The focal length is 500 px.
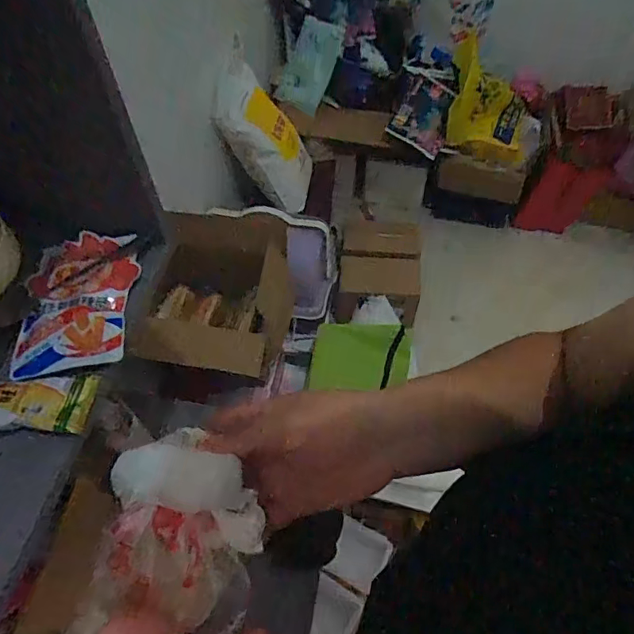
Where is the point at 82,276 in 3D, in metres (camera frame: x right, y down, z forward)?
(-0.221, -0.036, 0.498)

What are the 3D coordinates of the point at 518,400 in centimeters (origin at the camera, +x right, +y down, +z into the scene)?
(14.2, 5.9, 33.8)

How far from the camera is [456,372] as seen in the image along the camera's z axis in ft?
1.187

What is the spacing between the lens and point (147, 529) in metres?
0.237

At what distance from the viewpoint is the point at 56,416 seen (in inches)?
16.50

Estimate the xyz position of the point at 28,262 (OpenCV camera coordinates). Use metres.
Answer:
(-0.283, -0.052, 0.521)

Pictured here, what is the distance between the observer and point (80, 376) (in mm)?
449

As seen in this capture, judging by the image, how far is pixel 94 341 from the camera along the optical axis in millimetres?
461

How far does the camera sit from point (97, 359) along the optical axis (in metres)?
0.446

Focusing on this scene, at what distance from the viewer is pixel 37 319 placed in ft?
1.580

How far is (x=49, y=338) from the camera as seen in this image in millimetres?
463

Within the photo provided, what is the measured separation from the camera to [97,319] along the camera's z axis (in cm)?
47.0
